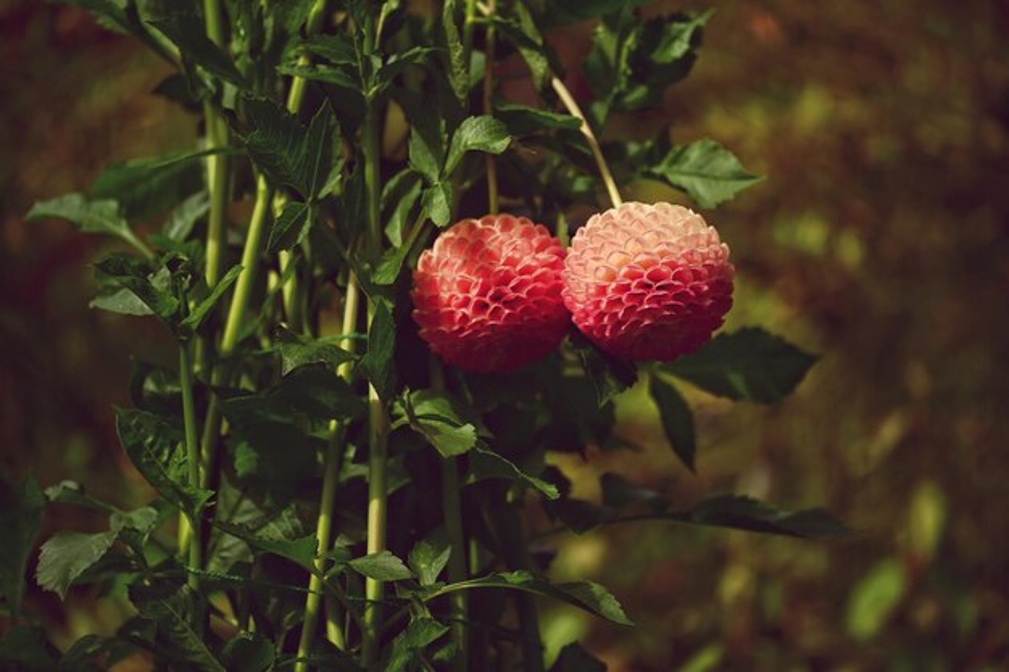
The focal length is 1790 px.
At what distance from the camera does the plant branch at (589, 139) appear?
88.9 cm.
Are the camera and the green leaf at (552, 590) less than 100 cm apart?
Yes.
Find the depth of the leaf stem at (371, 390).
86.2 cm.
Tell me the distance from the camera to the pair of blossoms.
83.1 cm.
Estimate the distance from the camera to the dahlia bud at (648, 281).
82.6 cm.
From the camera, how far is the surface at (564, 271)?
84.3 cm.
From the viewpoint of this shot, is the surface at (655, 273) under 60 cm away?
No.
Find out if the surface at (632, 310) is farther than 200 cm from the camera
No.
